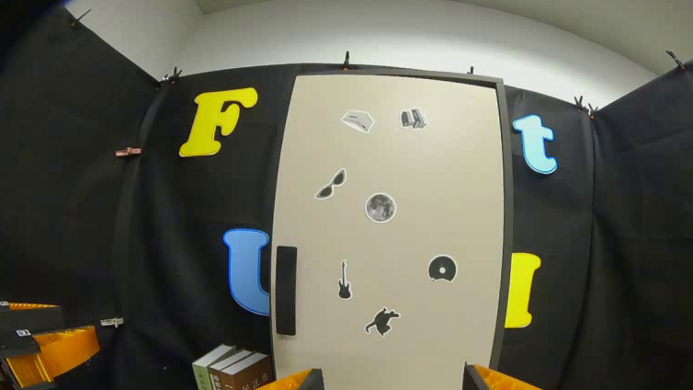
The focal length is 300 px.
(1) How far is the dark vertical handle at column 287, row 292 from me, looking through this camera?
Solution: ~39 centimeters
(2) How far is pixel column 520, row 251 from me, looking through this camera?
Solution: ~87 centimeters
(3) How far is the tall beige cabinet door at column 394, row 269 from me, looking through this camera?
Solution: ~41 centimeters
